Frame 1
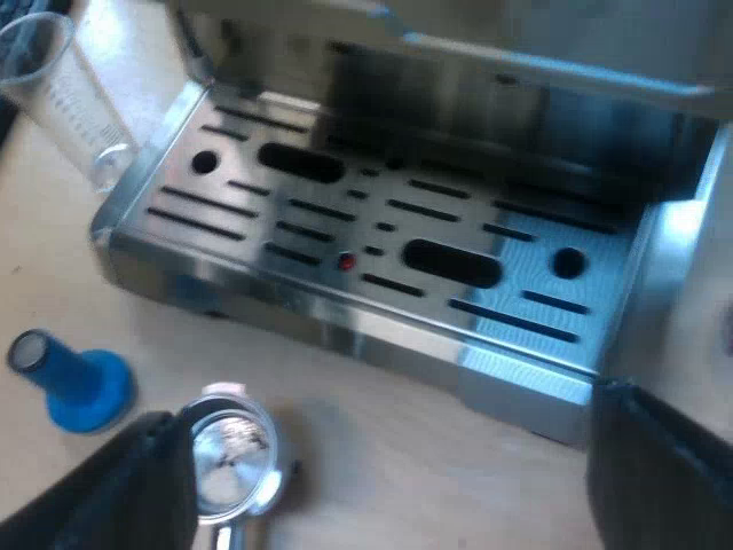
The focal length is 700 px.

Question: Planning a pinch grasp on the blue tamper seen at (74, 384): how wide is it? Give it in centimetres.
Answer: 4.6 cm.

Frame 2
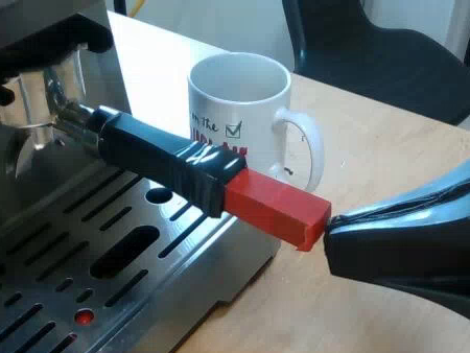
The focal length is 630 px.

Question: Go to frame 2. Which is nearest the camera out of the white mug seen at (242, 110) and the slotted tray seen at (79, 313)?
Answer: The slotted tray.

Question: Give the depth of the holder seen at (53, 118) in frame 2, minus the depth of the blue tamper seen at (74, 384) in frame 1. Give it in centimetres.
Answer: -6.8 cm.

